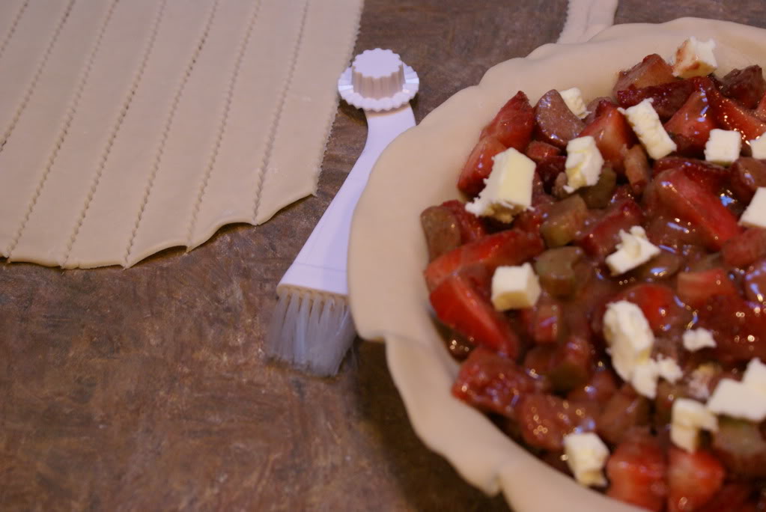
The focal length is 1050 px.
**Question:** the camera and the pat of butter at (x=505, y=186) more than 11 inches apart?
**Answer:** yes

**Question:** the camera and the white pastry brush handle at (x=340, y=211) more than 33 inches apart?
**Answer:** no

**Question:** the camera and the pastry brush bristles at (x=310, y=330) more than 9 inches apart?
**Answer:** yes

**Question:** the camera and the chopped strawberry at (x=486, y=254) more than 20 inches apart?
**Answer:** no

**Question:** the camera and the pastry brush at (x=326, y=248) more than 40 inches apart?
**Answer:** no

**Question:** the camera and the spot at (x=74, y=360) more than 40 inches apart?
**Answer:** no

